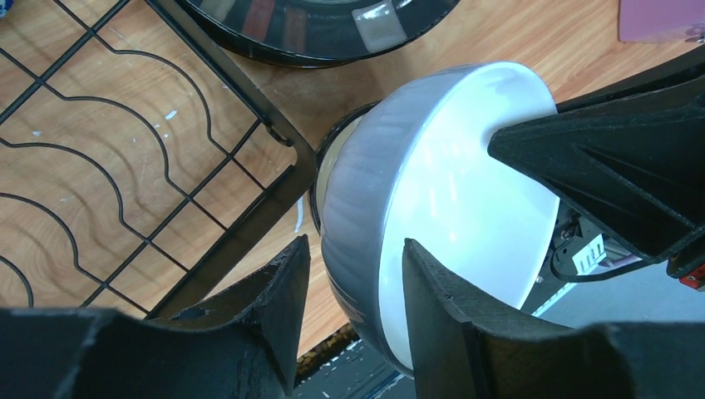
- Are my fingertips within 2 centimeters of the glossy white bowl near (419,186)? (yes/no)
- No.
